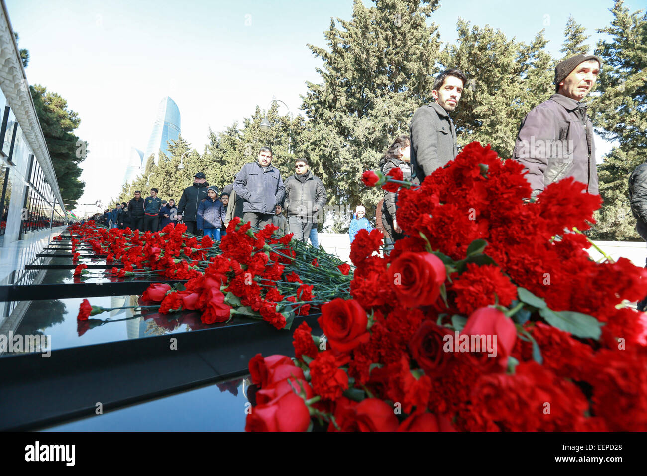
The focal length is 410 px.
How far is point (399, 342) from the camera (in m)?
0.976
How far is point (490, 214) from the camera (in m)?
1.030
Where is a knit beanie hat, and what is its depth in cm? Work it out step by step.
Position in the image: (571, 66)
Endpoints: (555, 74), (594, 54)
Apparent span = sqrt((594 - 555)^2 + (74 - 54)^2) = 44 px
Actual span ≈ 24.2 cm
Depth = focal length * actual span / apparent span = 410 * 24.2 / 44 = 225.5 cm
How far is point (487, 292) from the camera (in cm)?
88.3
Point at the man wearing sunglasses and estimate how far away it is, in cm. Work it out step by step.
Position in the image: (303, 200)
Endpoints: (302, 241), (304, 159)
Apparent span = sqrt((304 - 302)^2 + (241 - 159)^2) = 82 px
Actual span ≈ 99.8 cm
Depth = focal length * actual span / apparent span = 410 * 99.8 / 82 = 499.0 cm
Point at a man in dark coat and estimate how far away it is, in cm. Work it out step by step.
Position in the image: (562, 129)
Endpoints: (538, 194), (580, 54)
Apparent span = sqrt((580 - 538)^2 + (194 - 54)^2) = 146 px
Actual span ≈ 78.6 cm
Depth = focal length * actual span / apparent span = 410 * 78.6 / 146 = 220.7 cm
